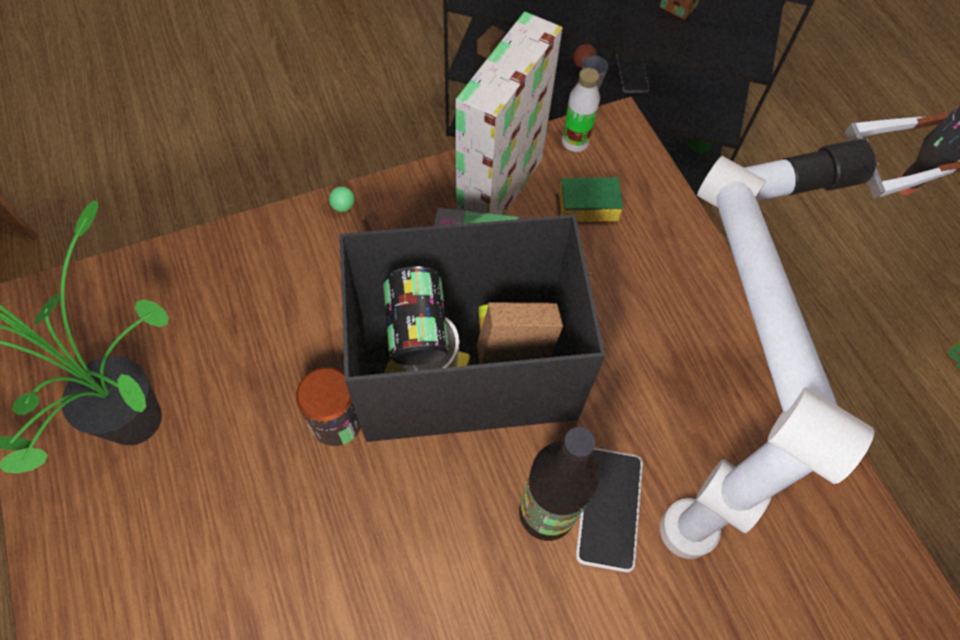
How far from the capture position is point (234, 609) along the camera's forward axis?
927mm

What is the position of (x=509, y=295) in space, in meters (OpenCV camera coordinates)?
(0.044, -0.037, 1.111)

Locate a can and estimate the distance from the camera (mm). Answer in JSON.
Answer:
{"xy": [415, 316], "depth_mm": 899}

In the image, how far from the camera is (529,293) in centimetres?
111.3

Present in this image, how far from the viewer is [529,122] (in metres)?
1.093

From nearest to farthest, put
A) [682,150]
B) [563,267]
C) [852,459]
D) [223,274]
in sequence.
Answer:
[852,459] < [563,267] < [223,274] < [682,150]

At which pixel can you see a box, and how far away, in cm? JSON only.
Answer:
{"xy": [518, 332], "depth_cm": 94.4}

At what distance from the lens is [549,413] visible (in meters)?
1.013

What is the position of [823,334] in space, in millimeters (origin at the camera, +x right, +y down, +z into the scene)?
(958, 40, 2067)

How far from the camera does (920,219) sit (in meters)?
2.257

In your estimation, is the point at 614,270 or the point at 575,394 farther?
the point at 614,270

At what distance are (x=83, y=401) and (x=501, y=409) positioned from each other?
1.757 ft

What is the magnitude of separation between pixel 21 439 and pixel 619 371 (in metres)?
0.771

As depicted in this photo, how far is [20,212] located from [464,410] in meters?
1.859

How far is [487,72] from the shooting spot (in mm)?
976

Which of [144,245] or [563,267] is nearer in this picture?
[563,267]

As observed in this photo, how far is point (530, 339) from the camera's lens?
95.9 cm

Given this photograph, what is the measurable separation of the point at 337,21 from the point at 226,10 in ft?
1.290

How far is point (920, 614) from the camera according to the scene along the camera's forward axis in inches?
37.22
